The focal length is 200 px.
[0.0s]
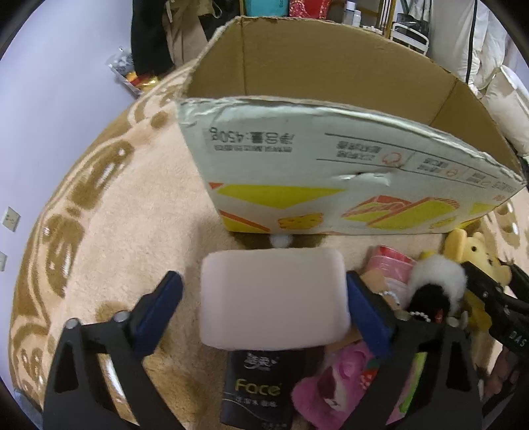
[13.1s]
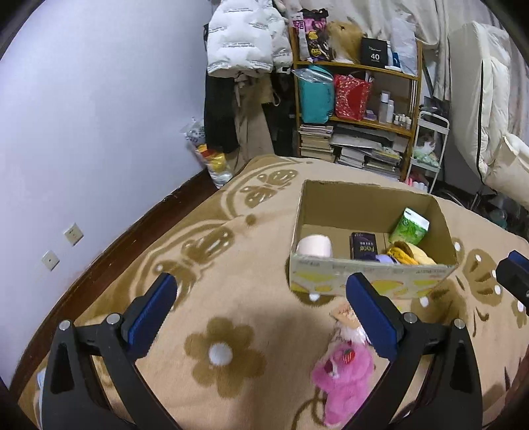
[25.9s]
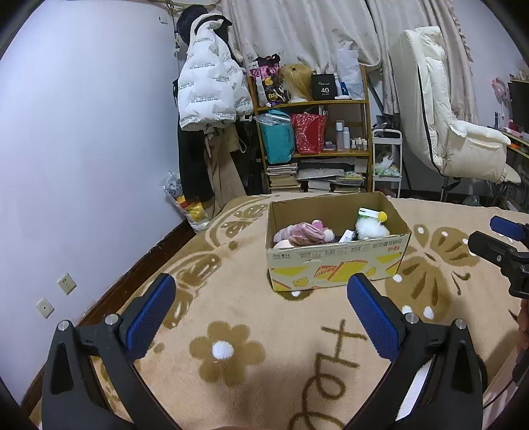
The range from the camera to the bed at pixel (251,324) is 305 mm.
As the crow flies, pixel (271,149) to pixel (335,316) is 1071 mm.
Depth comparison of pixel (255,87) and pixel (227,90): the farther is pixel (255,87).
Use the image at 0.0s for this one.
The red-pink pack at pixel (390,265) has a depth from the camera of 117 mm.
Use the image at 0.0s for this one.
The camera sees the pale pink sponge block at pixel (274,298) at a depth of 88 mm.
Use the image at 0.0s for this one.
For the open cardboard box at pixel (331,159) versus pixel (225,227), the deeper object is pixel (225,227).
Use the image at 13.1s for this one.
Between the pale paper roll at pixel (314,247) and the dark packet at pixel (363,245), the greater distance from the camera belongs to the dark packet.
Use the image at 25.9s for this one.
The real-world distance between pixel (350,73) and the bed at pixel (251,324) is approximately 1260 mm.
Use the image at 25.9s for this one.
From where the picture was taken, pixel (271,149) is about 1195 mm away.
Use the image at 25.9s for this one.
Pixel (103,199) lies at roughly 861 mm from the camera.
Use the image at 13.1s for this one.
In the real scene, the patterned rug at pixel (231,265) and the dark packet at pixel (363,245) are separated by 232 mm, point to point.
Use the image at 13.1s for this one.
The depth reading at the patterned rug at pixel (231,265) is 352 mm.
